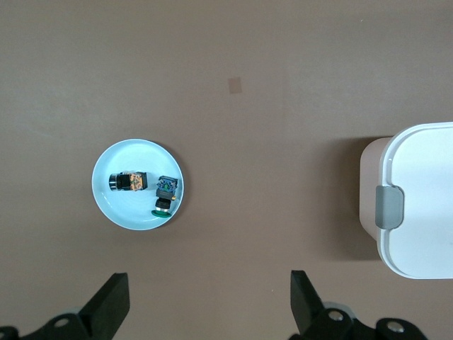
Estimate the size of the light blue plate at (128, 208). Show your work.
Physical size ≈ 18.3 cm
Edge pixels: (92, 184), (183, 184)
Size in the image = 183 − 92 = 91 px
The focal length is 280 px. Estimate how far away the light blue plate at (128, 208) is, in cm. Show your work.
Distance = focal length × physical size ÷ size in the image = 280 × 18.3 ÷ 91 = 56.3 cm
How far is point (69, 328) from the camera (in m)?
0.099
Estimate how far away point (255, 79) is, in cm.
52.7
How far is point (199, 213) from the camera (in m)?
0.566
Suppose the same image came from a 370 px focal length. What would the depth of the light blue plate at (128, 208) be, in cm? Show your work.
Distance = focal length × physical size ÷ size in the image = 370 × 18.3 ÷ 91 = 74.4 cm
